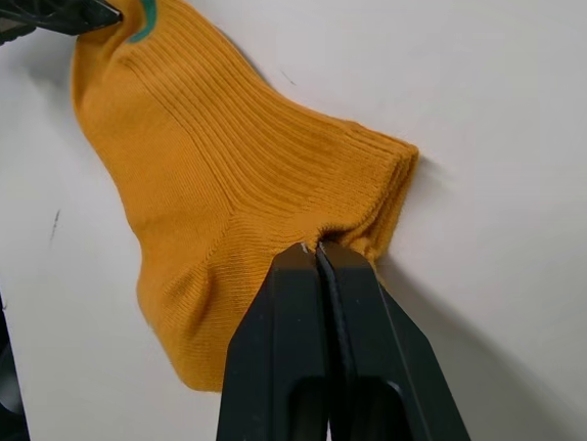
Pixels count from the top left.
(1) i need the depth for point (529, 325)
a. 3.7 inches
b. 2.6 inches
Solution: a
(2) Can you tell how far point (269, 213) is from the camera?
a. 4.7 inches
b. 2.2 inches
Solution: a
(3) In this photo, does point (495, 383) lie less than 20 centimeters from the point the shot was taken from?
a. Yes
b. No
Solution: a
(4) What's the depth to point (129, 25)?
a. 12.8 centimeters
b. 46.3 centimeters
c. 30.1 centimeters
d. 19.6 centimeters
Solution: d
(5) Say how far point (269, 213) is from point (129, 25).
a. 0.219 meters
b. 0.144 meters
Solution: b
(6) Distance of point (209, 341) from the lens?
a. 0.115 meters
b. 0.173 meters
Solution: a
